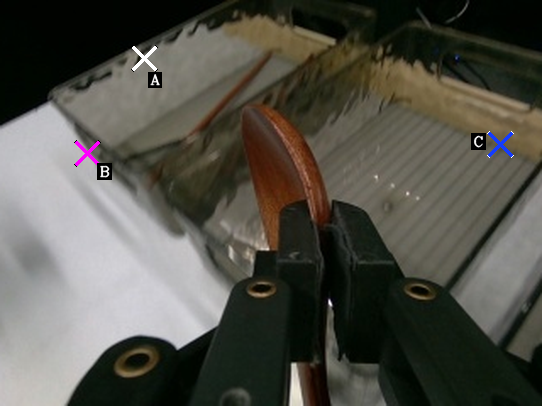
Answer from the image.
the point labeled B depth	0.382 m
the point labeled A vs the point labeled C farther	the point labeled A
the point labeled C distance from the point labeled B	0.392 m
